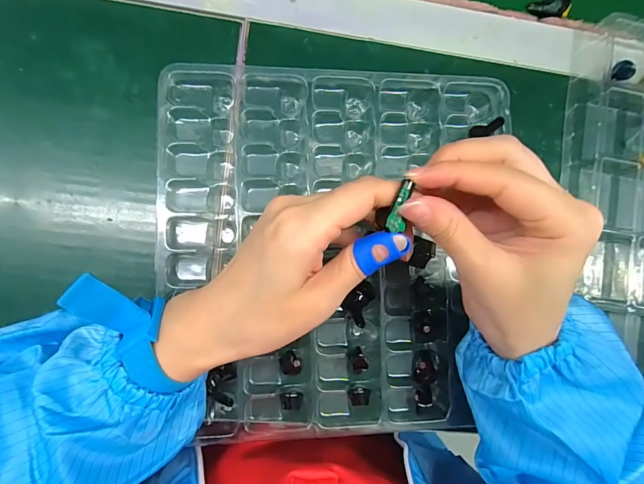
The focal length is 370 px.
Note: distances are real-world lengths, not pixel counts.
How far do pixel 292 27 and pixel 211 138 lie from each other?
0.112 m

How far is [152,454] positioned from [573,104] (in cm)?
40.1

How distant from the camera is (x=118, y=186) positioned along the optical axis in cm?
26.5

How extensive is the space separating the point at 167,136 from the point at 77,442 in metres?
0.181

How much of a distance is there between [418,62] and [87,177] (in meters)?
0.268

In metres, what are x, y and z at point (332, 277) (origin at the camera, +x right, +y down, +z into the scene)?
(0.005, 0.017, 0.178)

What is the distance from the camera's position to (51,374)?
0.590 feet

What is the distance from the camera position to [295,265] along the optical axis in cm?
16.2

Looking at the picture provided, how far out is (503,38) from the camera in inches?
12.01

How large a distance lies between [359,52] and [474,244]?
0.199 metres

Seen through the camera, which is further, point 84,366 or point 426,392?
point 426,392

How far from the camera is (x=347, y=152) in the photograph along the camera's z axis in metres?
0.271

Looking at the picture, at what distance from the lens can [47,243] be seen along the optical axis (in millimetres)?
258

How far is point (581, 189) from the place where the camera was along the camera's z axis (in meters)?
0.304

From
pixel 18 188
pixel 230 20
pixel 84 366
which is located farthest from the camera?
pixel 230 20

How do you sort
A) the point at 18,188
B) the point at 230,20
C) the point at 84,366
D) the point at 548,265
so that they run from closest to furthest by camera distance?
the point at 548,265, the point at 84,366, the point at 18,188, the point at 230,20

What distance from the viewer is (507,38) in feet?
1.001

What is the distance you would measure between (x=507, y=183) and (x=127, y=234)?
0.806 ft

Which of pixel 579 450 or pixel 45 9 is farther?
pixel 45 9

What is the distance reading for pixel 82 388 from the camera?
0.187 meters

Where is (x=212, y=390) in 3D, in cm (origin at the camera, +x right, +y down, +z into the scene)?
(-7.2, 9.7, 23.9)

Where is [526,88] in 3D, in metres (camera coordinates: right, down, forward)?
(0.169, -0.127, 0.303)

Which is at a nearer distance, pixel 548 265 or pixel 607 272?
pixel 548 265
